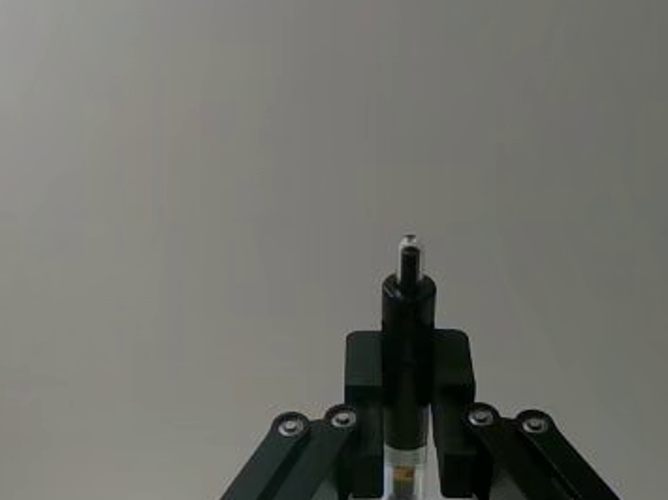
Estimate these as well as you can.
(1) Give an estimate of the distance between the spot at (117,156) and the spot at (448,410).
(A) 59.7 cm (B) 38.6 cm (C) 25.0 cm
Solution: B
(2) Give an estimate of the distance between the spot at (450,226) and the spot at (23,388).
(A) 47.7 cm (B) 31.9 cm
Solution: A
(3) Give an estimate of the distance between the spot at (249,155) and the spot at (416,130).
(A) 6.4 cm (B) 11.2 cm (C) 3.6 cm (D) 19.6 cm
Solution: B
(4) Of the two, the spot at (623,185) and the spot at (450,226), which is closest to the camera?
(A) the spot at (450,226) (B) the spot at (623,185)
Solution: B
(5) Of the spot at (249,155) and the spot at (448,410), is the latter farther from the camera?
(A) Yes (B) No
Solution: B
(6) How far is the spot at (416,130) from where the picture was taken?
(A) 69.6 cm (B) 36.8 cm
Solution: B
